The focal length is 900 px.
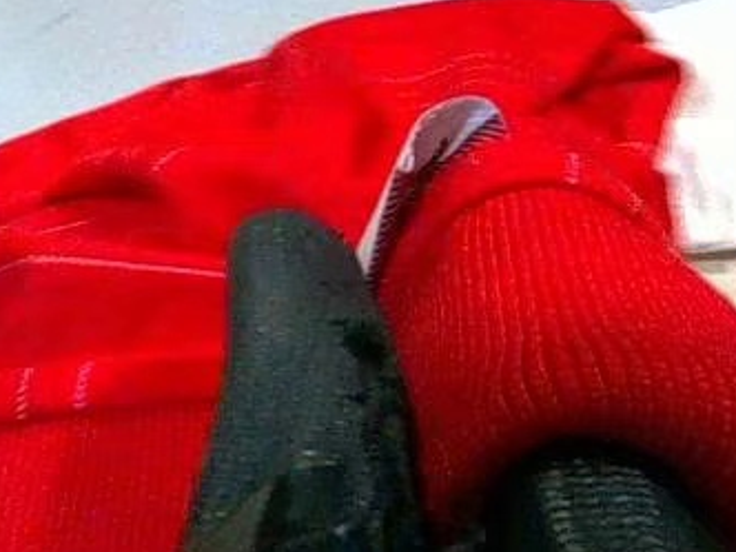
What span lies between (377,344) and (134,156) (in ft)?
0.415

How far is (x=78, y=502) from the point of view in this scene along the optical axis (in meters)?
0.114

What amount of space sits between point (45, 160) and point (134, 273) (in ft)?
0.406

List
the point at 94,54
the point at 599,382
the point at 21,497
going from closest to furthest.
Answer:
the point at 599,382 < the point at 21,497 < the point at 94,54

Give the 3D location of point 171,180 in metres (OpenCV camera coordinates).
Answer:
(-0.039, -0.019, 0.177)

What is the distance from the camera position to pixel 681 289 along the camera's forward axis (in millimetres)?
69

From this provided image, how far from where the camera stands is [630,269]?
6.9cm

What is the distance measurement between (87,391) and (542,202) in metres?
0.073

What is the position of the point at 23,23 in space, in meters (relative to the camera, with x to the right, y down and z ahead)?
(-0.175, -0.128, 0.441)

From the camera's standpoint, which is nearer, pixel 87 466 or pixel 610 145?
pixel 87 466

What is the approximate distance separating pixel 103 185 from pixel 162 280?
45 millimetres

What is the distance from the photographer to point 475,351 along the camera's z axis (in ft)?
0.219

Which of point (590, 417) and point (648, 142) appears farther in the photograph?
point (648, 142)

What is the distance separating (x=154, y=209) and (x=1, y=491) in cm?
7.4

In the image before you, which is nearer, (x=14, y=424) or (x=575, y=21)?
(x=14, y=424)

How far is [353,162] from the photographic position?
185 millimetres

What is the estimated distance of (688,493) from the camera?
6.3 cm

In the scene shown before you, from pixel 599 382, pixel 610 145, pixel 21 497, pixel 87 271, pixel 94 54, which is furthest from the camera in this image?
pixel 94 54

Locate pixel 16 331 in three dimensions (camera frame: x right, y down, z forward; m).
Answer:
(-0.061, 0.009, 0.154)

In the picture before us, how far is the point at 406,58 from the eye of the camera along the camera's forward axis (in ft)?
0.794

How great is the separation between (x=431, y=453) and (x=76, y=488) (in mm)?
67

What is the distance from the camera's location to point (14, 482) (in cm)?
11.7

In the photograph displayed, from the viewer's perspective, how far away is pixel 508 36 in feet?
0.833
